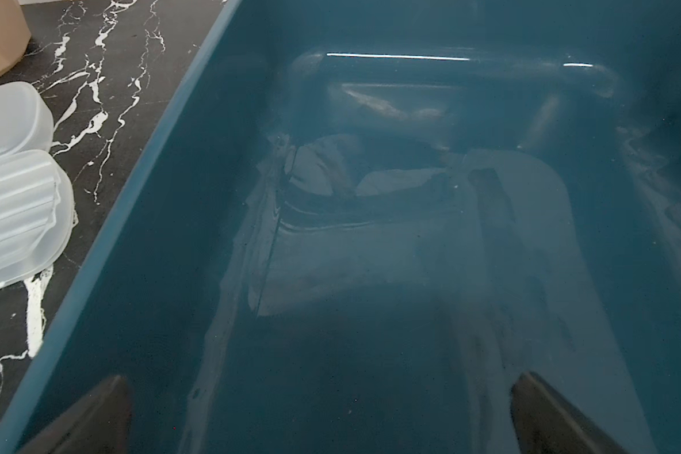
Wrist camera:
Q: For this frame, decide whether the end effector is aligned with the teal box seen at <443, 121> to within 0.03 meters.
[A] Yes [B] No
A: B
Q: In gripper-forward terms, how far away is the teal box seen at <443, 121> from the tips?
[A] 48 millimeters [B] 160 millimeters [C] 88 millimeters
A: B
